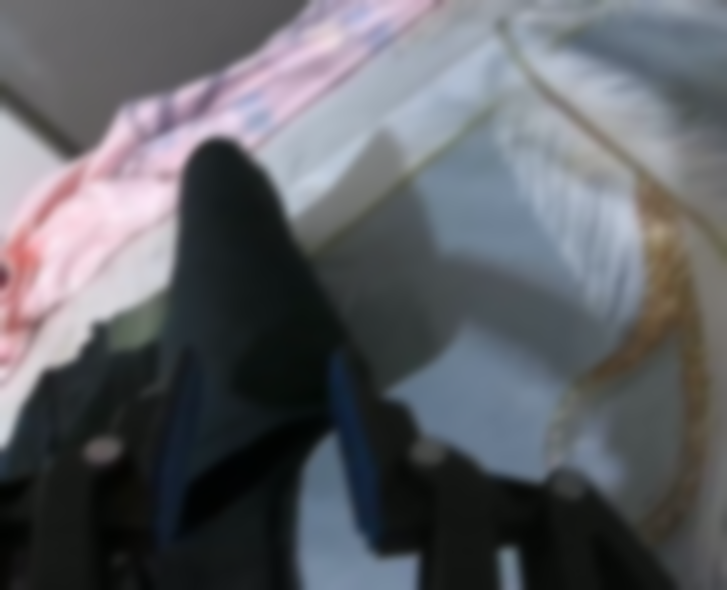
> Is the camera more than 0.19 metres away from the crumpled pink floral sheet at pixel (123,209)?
yes
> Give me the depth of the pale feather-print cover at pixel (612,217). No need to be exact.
It's roughly 0.17 metres from the lens.
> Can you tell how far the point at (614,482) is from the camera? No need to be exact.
Maybe 0.12 metres.
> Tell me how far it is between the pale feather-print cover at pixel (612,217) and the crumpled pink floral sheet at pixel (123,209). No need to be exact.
Approximately 0.45 metres.
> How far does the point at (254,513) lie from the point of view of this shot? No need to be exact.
I'd estimate 0.18 metres.
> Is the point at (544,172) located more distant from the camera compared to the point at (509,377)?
yes
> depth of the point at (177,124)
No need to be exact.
I'd estimate 0.49 metres.
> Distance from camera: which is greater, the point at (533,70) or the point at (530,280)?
The point at (533,70).
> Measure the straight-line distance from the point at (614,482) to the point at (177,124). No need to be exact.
Close to 0.53 metres.
